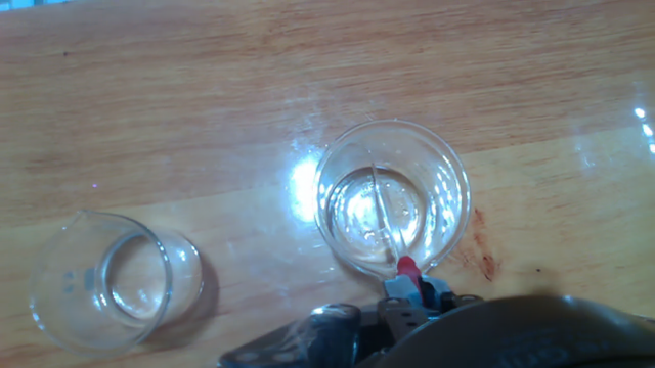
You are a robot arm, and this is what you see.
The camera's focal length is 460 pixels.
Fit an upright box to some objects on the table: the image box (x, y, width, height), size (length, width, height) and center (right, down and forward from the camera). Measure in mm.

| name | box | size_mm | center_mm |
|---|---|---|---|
| clear glass beaker | [315, 120, 155, 159] | [103, 100, 26] | [44, 10, 320] |

